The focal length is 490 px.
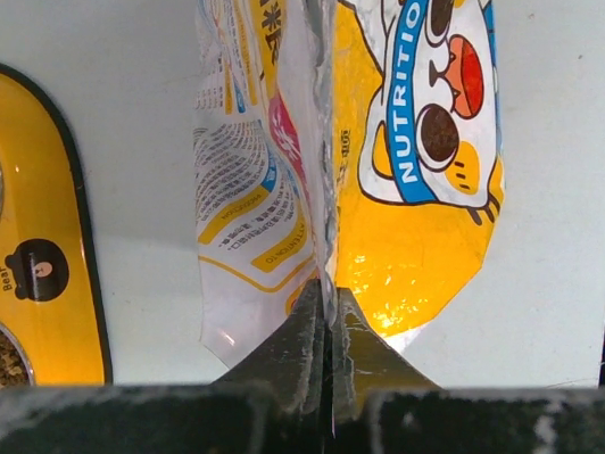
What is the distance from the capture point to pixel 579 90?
33.4cm

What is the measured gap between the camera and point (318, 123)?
133 millimetres

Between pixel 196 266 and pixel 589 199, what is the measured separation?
0.313 m

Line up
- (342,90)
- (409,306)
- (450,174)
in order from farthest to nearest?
(450,174) > (409,306) > (342,90)

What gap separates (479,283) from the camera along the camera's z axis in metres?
0.364

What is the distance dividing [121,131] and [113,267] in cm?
11.8

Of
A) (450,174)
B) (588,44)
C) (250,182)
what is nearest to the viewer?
(450,174)

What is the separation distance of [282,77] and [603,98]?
0.281 meters

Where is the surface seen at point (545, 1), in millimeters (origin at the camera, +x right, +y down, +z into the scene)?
(171, -159, 333)

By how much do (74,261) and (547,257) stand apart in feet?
1.265

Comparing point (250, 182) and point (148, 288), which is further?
point (148, 288)

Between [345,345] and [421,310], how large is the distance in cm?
8.4

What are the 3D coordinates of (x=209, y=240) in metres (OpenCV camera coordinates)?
(-0.038, 0.006, 0.205)

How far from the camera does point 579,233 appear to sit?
1.126ft

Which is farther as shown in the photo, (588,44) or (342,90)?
(588,44)

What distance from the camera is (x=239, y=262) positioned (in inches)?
7.44

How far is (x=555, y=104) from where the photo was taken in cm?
33.8

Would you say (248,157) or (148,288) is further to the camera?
(148,288)

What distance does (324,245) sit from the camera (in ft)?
0.434

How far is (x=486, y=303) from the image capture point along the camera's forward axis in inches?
14.34

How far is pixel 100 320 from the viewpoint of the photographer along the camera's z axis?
0.446m

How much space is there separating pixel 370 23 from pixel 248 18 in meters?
0.060

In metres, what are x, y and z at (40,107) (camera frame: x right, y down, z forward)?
(-0.220, -0.100, 0.428)
